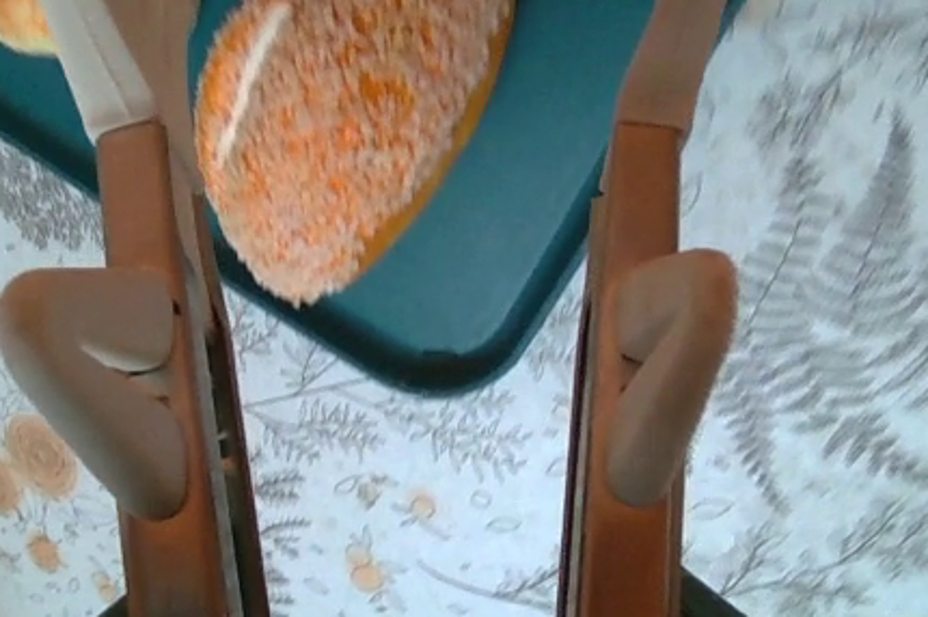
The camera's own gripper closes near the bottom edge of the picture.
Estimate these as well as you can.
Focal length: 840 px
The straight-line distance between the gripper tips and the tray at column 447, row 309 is 6.4 in.
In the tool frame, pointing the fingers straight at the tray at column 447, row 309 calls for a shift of 0.5 in to the right and 1.5 in down.
